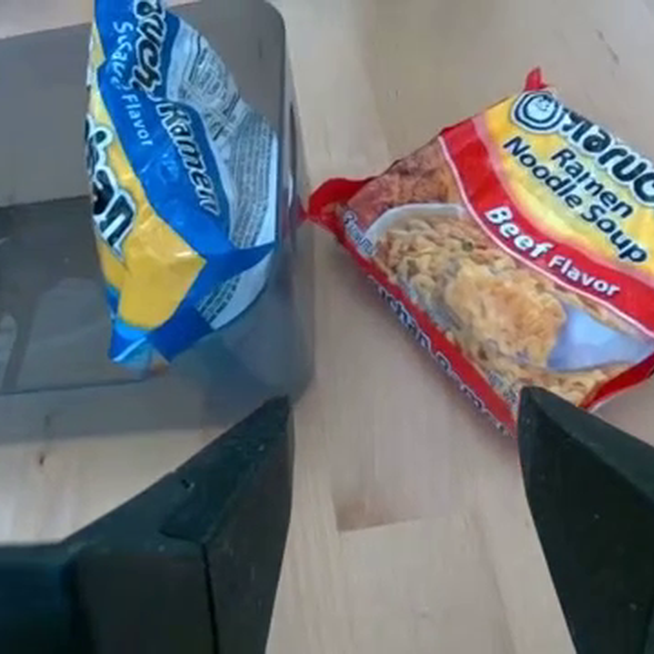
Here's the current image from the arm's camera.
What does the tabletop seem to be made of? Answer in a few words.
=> Light-coloured wood
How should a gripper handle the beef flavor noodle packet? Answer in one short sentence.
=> Grip it gently so the dry noodles inside don't get crushed.
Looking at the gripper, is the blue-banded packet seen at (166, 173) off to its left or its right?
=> left
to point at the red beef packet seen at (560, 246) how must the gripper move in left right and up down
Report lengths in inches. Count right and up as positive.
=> +2.5, +0.4
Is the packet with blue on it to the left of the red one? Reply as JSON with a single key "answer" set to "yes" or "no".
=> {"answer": "yes"}
